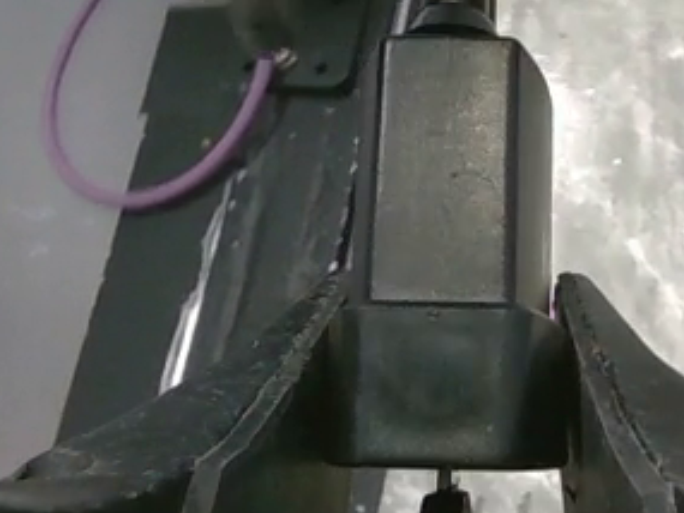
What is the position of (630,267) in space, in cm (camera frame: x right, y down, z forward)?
(12.3, 0.5, 39.4)

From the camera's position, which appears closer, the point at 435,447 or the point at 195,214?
the point at 435,447

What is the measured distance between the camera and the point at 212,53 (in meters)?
0.501

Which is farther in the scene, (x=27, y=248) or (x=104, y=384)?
(x=27, y=248)

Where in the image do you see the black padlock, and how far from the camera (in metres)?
(462, 245), 0.105 metres

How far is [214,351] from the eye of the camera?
0.448 meters

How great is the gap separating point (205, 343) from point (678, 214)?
0.221 metres

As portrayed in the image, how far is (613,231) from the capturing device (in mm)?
401

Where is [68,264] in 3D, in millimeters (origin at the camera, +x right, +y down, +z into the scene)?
(-132, 3, 491)

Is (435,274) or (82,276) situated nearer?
(435,274)

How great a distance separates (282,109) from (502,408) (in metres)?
0.393

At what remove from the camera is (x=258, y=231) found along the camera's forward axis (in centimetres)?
46.0

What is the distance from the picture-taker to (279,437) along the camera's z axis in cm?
9.7

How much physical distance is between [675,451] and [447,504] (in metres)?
0.043

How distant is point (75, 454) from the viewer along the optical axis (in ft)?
0.280

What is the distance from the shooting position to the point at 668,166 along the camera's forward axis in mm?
401

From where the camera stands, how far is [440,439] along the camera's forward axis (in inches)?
3.94

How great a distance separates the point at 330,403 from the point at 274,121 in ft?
1.224
